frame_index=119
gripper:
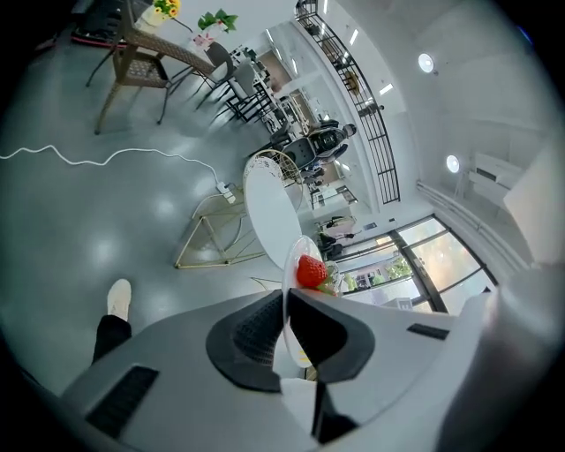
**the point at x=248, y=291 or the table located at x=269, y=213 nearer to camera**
the table located at x=269, y=213

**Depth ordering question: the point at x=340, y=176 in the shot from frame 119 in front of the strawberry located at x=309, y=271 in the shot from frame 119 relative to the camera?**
no

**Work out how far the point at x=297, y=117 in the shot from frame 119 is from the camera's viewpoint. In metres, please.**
around 3.84 meters

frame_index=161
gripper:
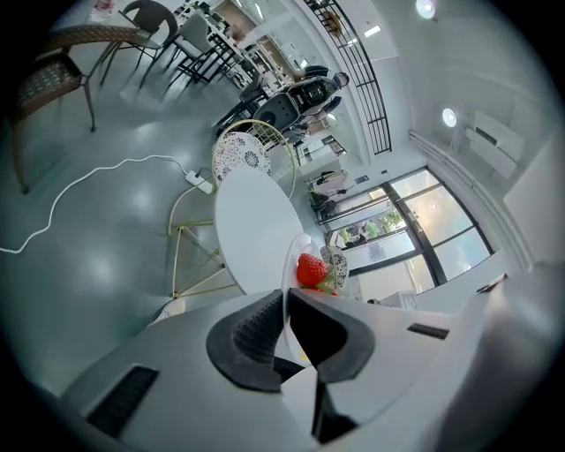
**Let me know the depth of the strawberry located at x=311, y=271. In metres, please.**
around 0.12 meters

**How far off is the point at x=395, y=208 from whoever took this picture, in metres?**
around 3.41 meters

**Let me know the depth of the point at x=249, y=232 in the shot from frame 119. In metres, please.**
around 1.40 meters

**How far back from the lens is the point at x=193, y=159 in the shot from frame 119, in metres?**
around 0.99 meters

